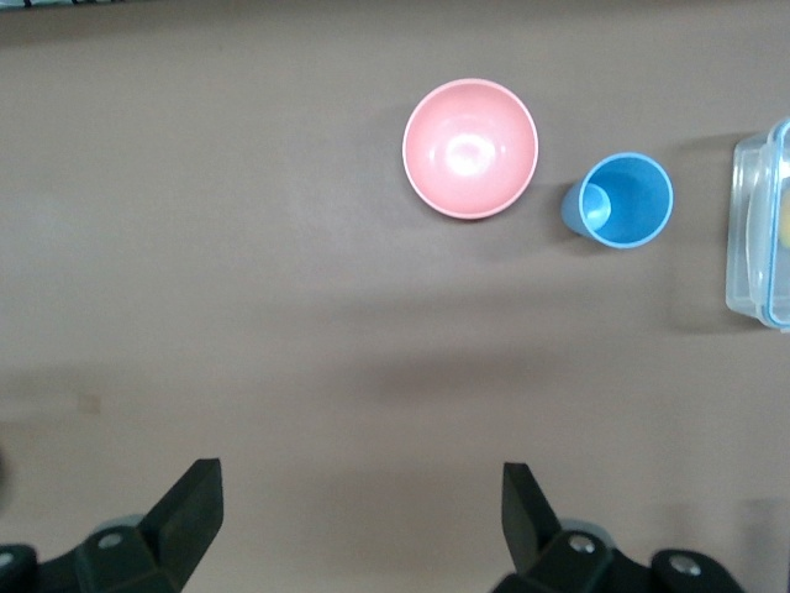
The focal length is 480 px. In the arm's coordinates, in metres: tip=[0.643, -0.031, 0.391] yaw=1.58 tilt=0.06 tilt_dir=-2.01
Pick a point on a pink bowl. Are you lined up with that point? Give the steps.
Pink bowl: pixel (470, 148)
Spot straight below the gripper: (404, 319)
Offset right in the image ≈ 0.075 m
Offset up in the image ≈ 0.187 m
Image right, in the arm's axes = (cos(yaw), sin(yaw)) = (cos(1.58), sin(1.58)) = (-0.009, 1.000)
Image up, in the arm's axes = (-sin(yaw), cos(yaw)) = (-1.000, -0.009)
Move = offset right × image right + offset up × image up = 0.075 × (-0.009, 1.000) + 0.187 × (-1.000, -0.009) = (-0.188, 0.073) m
New position = tip + move = (0.643, -0.031) + (-0.188, 0.073) = (0.455, 0.042) m
Length of the move = √((-0.188)² + 0.073²) = 0.202 m
Lined up (within 0.02 m)? 0.202 ≥ 0.02, so no
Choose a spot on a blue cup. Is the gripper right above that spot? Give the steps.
Blue cup: pixel (623, 201)
Spot straight below the gripper: (404, 319)
Offset right in the image ≈ 0.231 m
Offset up in the image ≈ 0.127 m
Image right, in the arm's axes = (cos(yaw), sin(yaw)) = (cos(1.58), sin(1.58)) = (-0.009, 1.000)
Image up, in the arm's axes = (-sin(yaw), cos(yaw)) = (-1.000, -0.009)
Move = offset right × image right + offset up × image up = 0.231 × (-0.009, 1.000) + 0.127 × (-1.000, -0.009) = (-0.129, 0.230) m
New position = tip + move = (0.643, -0.031) + (-0.129, 0.230) = (0.514, 0.199) m
Length of the move = √((-0.129)² + 0.230²) = 0.264 m
Lined up (within 0.02 m)? 0.264 ≥ 0.02, so no
